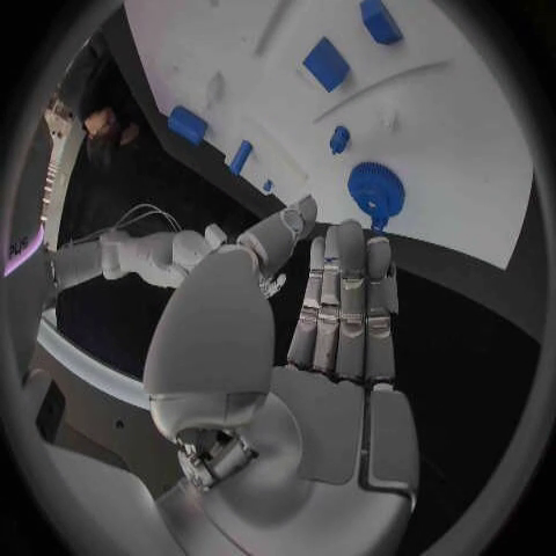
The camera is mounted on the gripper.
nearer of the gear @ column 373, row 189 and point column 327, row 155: gear @ column 373, row 189
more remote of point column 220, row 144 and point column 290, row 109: point column 220, row 144
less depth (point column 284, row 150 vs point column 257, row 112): point column 257, row 112
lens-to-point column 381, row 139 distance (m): 0.089
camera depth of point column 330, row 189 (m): 0.203
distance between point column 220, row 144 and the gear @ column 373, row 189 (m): 0.264
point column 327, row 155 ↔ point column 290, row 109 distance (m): 0.056
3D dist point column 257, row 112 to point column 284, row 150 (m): 0.051
